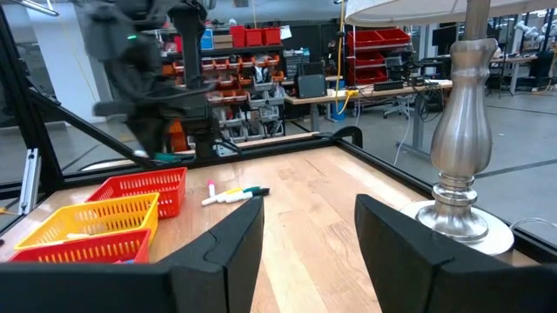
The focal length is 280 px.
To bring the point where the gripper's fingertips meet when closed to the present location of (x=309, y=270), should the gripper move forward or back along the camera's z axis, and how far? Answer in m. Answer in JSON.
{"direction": "forward", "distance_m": 0.223}

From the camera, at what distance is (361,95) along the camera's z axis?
2.396 metres

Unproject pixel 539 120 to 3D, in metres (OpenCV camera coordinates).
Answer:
(3.456, -0.508, 3.732)

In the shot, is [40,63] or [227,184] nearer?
[227,184]

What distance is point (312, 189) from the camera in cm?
54.0

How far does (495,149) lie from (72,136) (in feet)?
18.689

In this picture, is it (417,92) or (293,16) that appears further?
(293,16)

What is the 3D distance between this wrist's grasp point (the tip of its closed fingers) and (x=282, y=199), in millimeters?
403

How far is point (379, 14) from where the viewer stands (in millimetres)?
278

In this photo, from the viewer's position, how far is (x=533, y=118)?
12.615ft

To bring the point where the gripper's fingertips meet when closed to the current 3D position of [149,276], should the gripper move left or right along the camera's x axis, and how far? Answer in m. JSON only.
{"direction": "left", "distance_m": 0.027}

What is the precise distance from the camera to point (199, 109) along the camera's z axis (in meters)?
0.658

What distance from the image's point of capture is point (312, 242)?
0.382 m

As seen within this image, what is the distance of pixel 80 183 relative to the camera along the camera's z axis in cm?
65.5

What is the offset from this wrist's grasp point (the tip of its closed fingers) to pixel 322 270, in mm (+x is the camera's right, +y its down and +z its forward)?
(38, 114, 220)

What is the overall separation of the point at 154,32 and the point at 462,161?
476mm

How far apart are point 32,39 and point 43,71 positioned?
1.621 feet

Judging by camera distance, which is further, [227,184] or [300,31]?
[300,31]

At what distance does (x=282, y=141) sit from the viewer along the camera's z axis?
0.812m

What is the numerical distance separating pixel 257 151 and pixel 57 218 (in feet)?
1.461

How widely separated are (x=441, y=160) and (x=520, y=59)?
244.47 inches

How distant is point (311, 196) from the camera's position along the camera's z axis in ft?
1.682

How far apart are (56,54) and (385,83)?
17.003ft

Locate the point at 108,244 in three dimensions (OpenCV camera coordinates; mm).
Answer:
(-210, 105, 337)

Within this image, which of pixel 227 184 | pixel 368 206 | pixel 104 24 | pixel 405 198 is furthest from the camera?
pixel 227 184

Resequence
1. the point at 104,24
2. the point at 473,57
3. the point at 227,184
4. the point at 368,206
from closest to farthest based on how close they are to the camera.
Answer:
1. the point at 368,206
2. the point at 473,57
3. the point at 104,24
4. the point at 227,184

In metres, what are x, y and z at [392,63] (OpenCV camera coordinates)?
(1.701, -1.454, 4.268)
